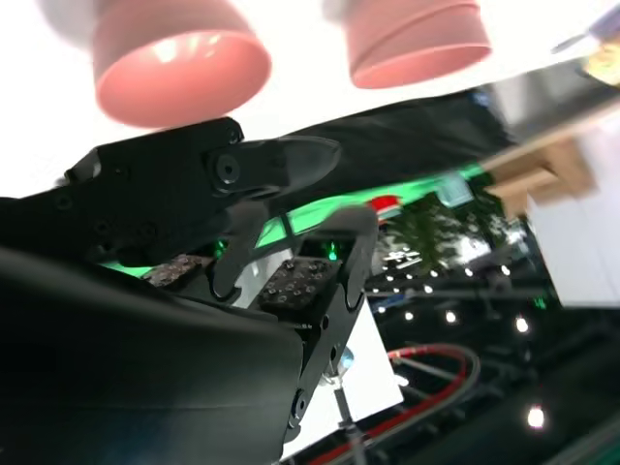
Point x=406, y=83 has a depth from the camera of 38 cm.
Comparing point x=462, y=223 with point x=455, y=130, the nearer to the camera is point x=455, y=130.
The estimated depth of point x=508, y=356 from the camera is 425 cm.
